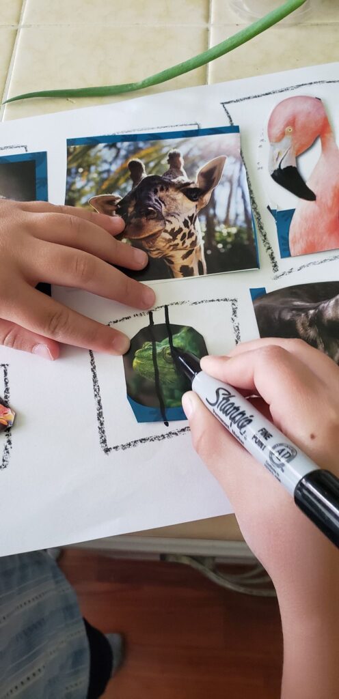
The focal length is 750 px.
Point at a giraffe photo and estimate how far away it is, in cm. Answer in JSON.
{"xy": [171, 198], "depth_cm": 31.9}
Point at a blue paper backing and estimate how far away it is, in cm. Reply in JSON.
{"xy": [152, 136], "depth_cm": 33.2}
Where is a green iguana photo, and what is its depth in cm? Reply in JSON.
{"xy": [167, 363], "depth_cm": 29.3}
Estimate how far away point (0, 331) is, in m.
0.300
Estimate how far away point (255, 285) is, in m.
0.304
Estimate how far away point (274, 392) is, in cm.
25.2
